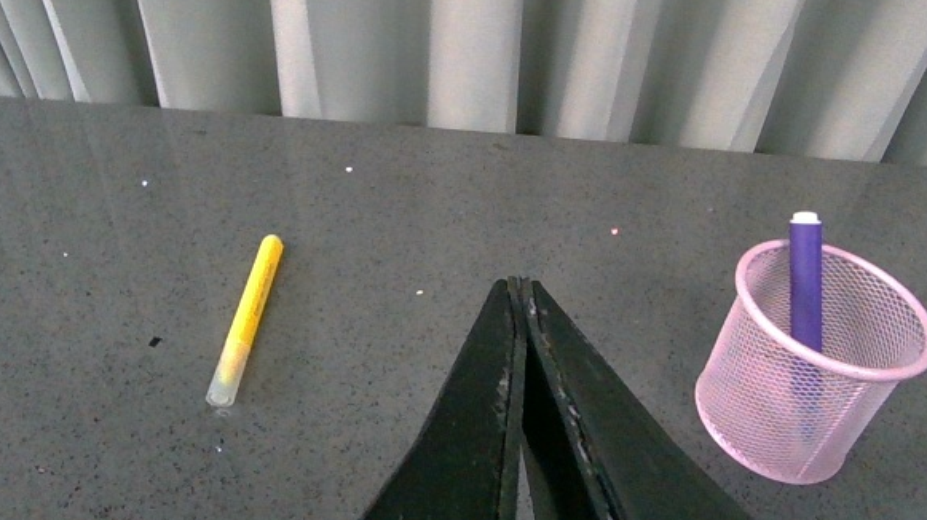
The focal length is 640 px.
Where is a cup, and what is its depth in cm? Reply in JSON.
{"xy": [812, 359], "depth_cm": 27.8}
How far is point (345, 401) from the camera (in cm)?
35.8
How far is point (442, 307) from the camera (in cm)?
42.5
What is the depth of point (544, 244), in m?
0.485
